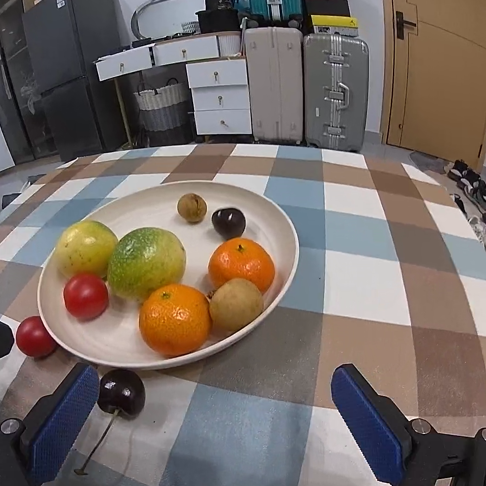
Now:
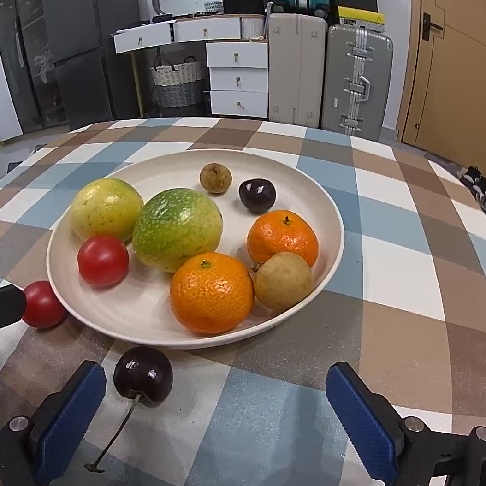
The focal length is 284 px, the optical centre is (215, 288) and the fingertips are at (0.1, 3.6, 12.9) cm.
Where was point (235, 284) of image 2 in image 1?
[191, 312]
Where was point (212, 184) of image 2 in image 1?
[190, 212]
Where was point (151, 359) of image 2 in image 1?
[125, 380]
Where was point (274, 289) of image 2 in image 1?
[223, 313]
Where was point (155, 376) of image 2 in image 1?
[129, 394]
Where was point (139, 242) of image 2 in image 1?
[112, 279]
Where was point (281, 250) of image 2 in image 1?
[234, 277]
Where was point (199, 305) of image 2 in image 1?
[161, 331]
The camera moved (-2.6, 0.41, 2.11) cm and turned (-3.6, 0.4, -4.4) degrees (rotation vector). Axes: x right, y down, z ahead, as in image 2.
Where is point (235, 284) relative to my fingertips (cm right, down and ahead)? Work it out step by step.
In image 1: (191, 312)
Lens distortion: small
With the camera's turn undone = (191, 312) rotated by (3.6, -0.4, 4.4) degrees = (188, 292)
Disparity in x = 188 − 235 = -47 px
Pixels from centre = 188 − 215 = -27 px
Depth = (focal length × move right − pixels from centre × move ahead) ÷ disparity = (284 × (-2.6) − (-27) × 2.11) ÷ (-47) = (-738.4 − (-56.97)) ÷ (-47) = -681.43 ÷ (-47) = 14.5 cm
Right of the camera = (x − centre x) × depth ÷ focal length = (235 − 215) × 14.5 ÷ 284 = 1.0 cm
Down from the camera = (y − centre y) × depth ÷ focal length = (284 − 288) × 14.5 ÷ 284 = -0.2 cm
Offset = (right, down, depth) − fingertips = (1.0, -0.2, 14.5) − (0.1, 3.6, 12.9) = (0.9, -3.8, 1.6) cm
Between the fingers? no
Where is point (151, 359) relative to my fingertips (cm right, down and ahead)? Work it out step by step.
In image 1: (125, 380)
Lens distortion: too large to triangulate
Depth ≈ 13.6 cm
Right of the camera ≈ -3.2 cm
Down from the camera ≈ 3.6 cm
Offset = (right, down, depth) − fingertips = (-3.2, 3.6, 13.6) − (0.1, 3.6, 12.9) = (-3.3, 0.0, 0.7) cm
Between the fingers? maybe
